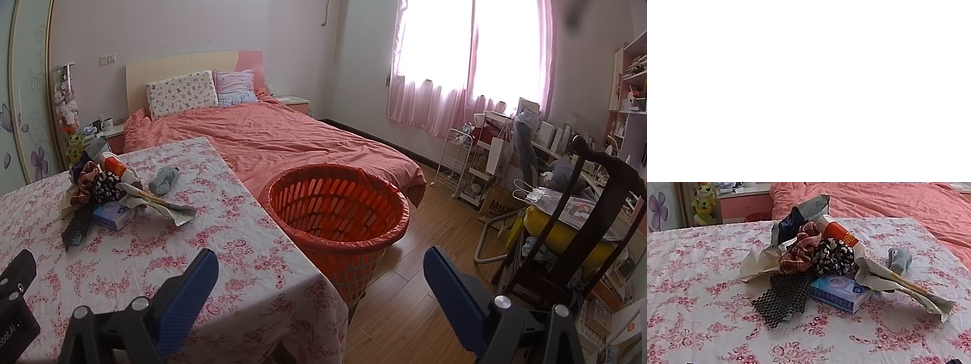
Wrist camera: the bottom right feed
The depth at the blue tissue pack seen at (839, 293) is 37.8 centimetres.
Measured from the camera, the red-and-white tube seen at (841, 235) is 43.8 centimetres away.
Measured in 3D, the distance from the red-and-white tube seen at (841, 235) to the blue tissue pack seen at (839, 293) is 10.7 centimetres.
